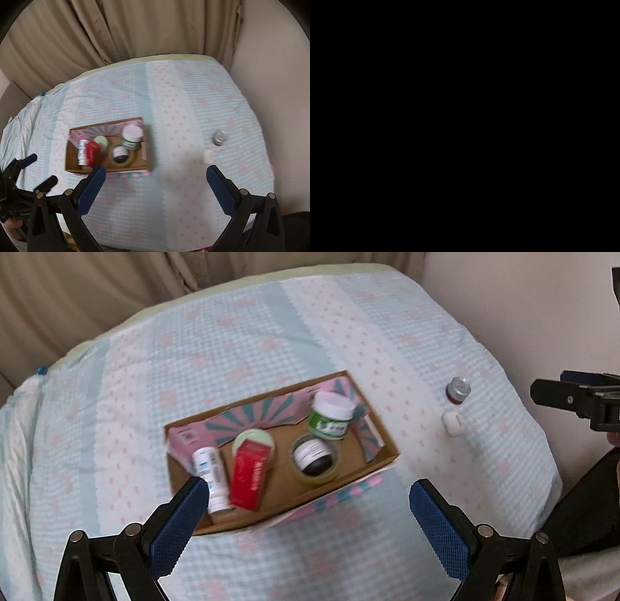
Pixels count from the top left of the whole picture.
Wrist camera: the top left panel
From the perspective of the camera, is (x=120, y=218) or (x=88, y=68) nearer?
(x=120, y=218)

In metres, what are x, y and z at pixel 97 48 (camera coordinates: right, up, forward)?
(-0.386, 0.562, 0.590)

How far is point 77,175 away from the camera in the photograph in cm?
39.4

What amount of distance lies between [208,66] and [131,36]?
52.8 cm

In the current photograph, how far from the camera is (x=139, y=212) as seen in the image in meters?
0.323

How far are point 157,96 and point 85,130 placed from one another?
1.090 ft

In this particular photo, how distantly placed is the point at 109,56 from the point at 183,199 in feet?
3.151

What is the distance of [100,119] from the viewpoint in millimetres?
496

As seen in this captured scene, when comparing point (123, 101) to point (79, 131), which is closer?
point (79, 131)

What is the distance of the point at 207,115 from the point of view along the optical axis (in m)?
0.450

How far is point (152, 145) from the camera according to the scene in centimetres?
42.5

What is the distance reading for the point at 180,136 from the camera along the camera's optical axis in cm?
42.8

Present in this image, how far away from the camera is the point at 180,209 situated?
0.316 metres

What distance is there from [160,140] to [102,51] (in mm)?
725

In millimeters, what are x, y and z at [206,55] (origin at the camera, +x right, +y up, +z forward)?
(395, 580, 711)

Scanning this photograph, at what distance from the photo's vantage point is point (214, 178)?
8.9cm

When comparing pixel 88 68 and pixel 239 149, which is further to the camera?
pixel 88 68

